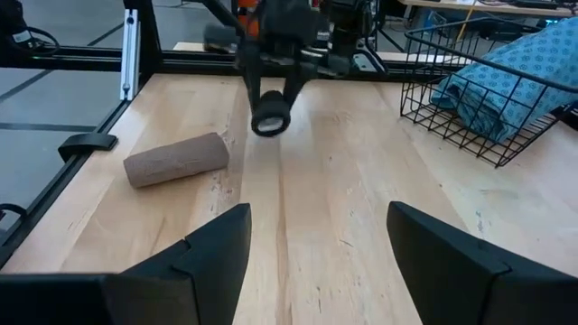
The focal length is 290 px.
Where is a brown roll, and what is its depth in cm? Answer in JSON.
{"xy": [185, 158], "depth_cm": 31.7}
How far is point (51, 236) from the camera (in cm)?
25.9
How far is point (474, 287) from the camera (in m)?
0.062
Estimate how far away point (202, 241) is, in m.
0.072
